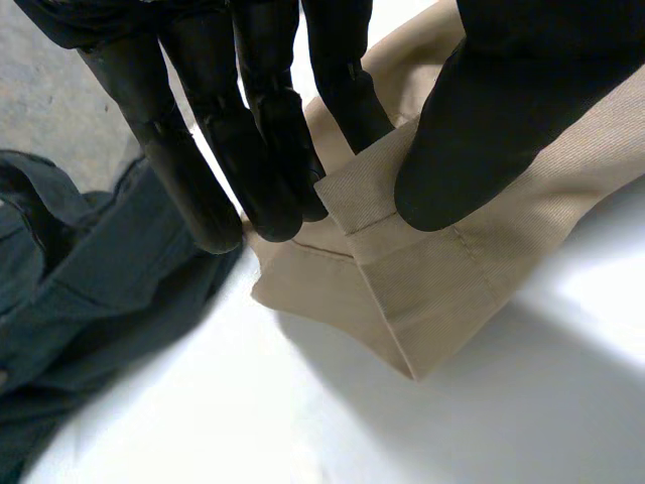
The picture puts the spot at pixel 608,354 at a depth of 12.6 cm.
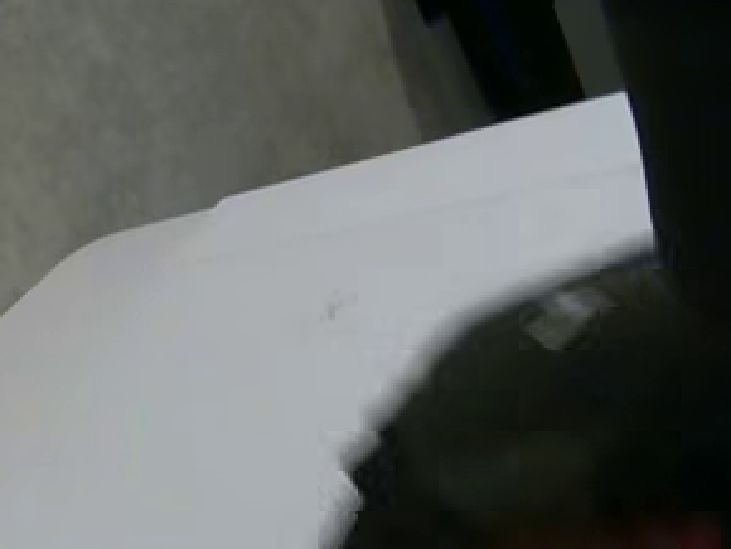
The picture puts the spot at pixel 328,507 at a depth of 42.0 cm.
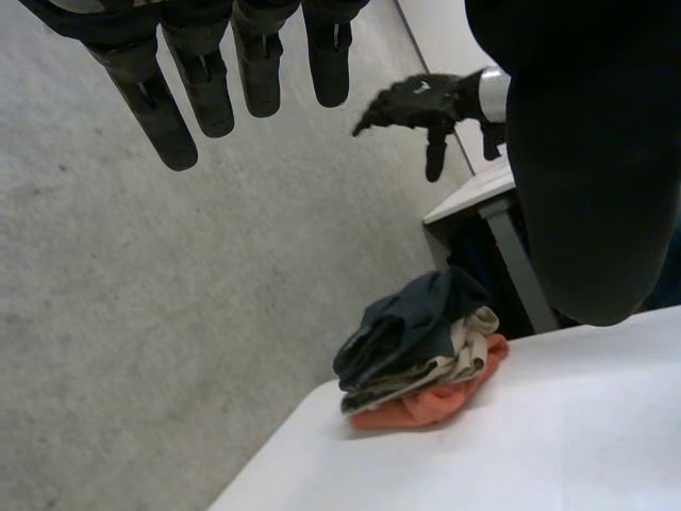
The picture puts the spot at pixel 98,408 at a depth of 59.8 cm.
